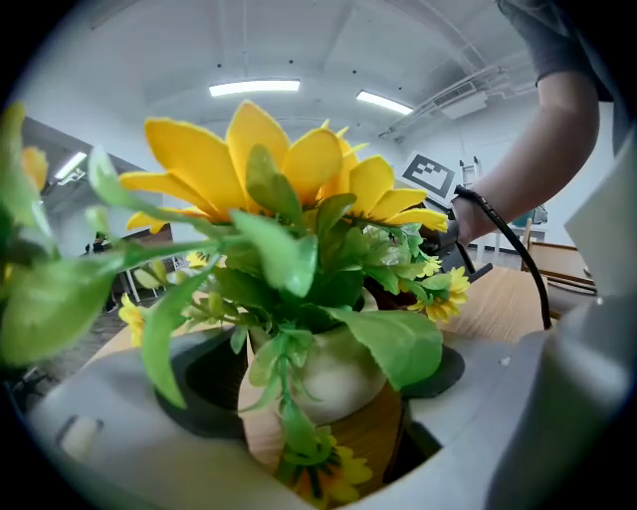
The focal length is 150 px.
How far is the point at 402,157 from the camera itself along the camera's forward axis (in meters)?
3.539

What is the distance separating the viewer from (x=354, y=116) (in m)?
2.591

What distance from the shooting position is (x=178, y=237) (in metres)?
2.400

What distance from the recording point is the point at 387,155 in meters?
3.428

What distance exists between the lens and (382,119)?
2710 mm

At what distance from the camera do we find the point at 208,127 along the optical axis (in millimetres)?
2008

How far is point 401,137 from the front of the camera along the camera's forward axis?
10.885 feet

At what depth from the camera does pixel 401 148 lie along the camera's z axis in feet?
11.371

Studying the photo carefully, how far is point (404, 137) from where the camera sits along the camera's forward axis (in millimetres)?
3237
